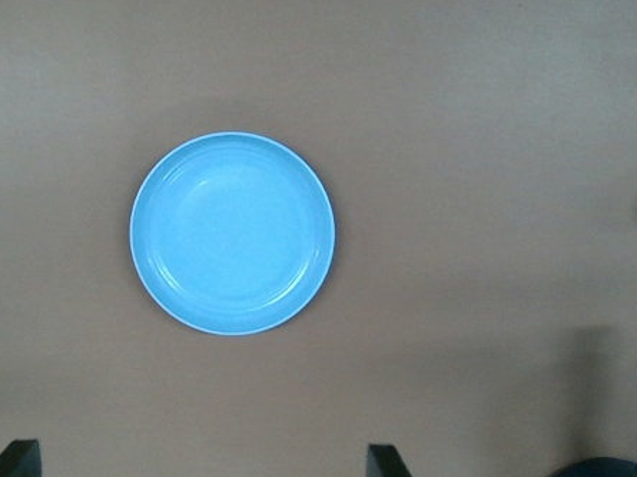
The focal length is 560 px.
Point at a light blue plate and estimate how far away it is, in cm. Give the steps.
Pixel: (231, 232)
Opposite edges: (129, 234), (335, 234)
Apparent size = 335 - 129 = 206 px
Real size ≈ 20.2 cm
Depth = focal length · real size / apparent size = 560 · 20.2 / 206 = 54.9 cm
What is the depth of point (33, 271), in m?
0.572
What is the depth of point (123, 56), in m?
0.534
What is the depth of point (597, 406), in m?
0.586
